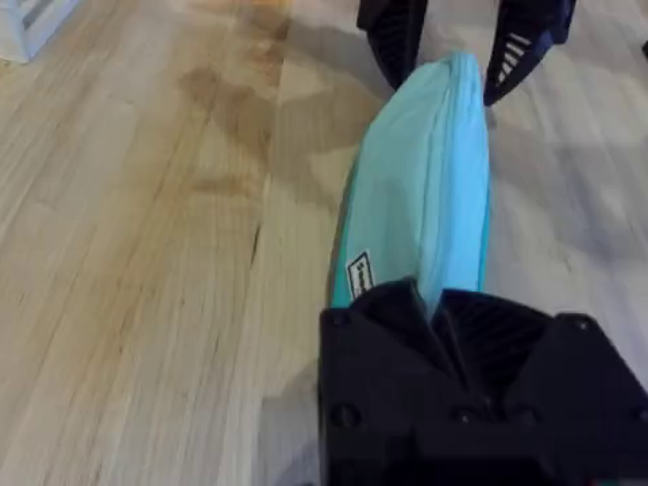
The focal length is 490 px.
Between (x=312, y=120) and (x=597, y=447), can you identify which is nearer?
(x=597, y=447)

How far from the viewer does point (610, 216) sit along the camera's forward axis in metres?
0.376

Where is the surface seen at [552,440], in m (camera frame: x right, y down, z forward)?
(0.042, 0.036, 0.091)

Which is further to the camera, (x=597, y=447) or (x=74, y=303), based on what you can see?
(x=74, y=303)

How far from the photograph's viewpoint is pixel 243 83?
0.386 meters

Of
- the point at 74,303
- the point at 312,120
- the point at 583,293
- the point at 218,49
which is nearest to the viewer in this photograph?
the point at 74,303

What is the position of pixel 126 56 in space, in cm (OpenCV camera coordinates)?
(-15.3, -14.5, 37.9)

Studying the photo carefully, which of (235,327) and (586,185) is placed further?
(586,185)

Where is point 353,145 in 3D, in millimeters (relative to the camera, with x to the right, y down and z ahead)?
(21, -73, 368)

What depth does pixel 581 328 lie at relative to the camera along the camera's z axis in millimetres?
130

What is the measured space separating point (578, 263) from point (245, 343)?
23.4cm

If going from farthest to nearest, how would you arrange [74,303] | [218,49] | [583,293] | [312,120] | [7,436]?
[218,49] > [312,120] > [583,293] > [74,303] > [7,436]

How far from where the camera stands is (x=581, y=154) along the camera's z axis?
0.414 metres

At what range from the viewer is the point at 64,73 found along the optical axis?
355 millimetres

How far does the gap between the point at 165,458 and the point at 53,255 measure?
0.424 ft

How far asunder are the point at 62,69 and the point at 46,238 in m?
0.153

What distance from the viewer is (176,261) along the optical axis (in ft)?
0.925

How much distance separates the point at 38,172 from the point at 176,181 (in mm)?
82

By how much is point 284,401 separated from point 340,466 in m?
0.160

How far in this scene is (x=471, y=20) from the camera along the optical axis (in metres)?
0.513

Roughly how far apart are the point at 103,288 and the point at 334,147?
0.187 meters

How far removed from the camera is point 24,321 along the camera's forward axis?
245 millimetres

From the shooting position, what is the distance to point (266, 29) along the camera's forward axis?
1.426 ft
